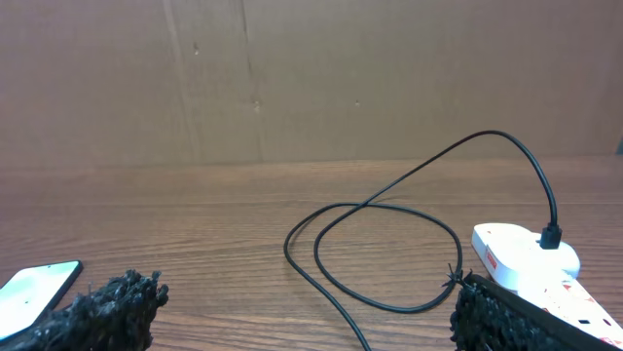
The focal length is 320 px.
Input: farther from camera: the surface at (537, 252) than the surface at (267, 262)? Yes or no?
Output: no
Input: What's the 3D distance the surface at (176, 104) to the strip near (521, 255), in cm? Reply in plain English.
Output: Looks like 60.0 centimeters.
